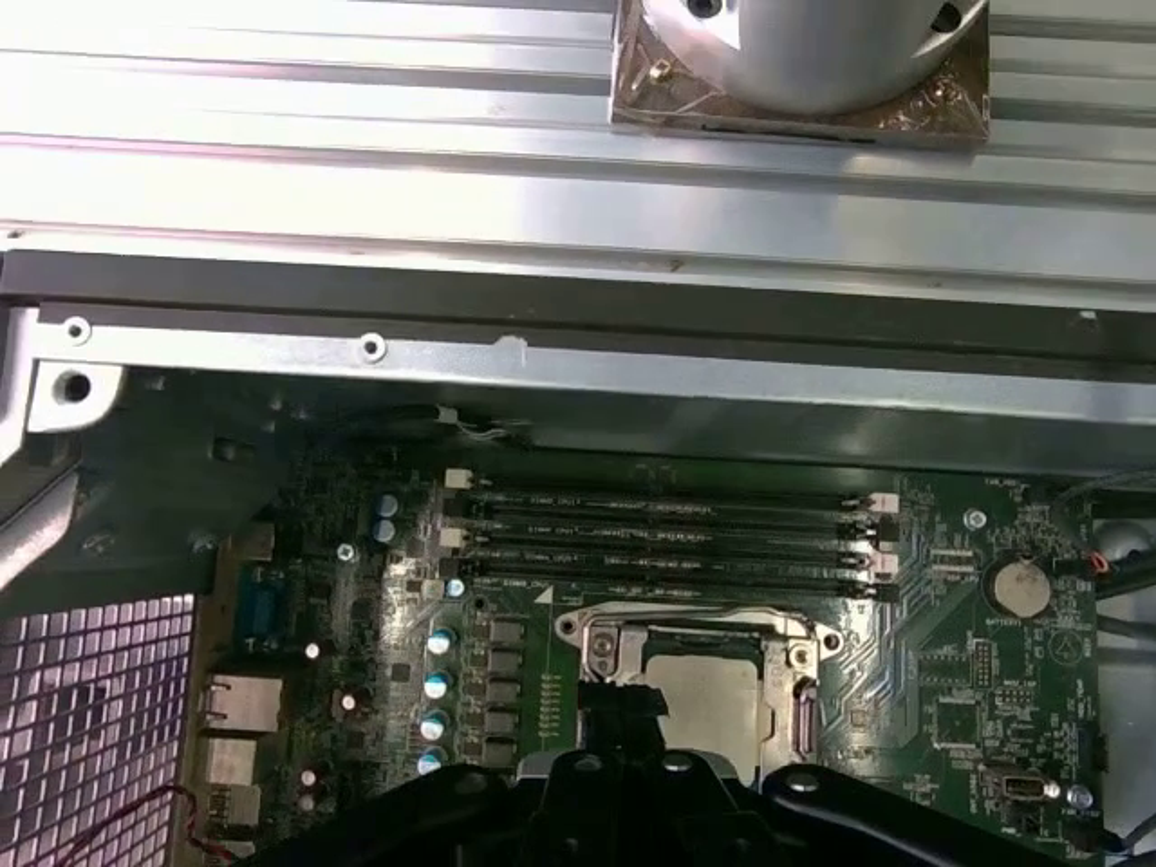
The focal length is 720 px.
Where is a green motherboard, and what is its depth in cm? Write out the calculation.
Pixel: (439, 595)
Endpoints: (232, 643), (1095, 660)
Apparent size = √((1095 − 232)² + (660 − 643)²) = 863 px
Actual size ≈ 31.1 cm
Depth = focal length × actual size / apparent size = 720 × 31.1 / 863 = 25.9 cm
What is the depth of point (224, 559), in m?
0.237
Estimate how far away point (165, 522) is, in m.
0.181
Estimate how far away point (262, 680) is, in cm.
23.1
